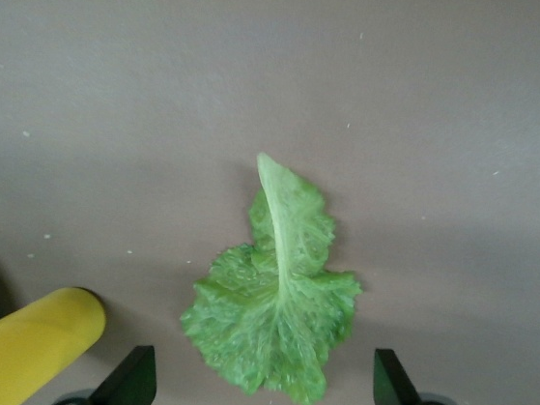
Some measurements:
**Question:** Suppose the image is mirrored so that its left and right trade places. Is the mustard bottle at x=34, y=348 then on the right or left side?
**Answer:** right

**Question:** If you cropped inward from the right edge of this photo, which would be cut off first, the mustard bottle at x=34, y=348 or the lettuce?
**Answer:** the lettuce

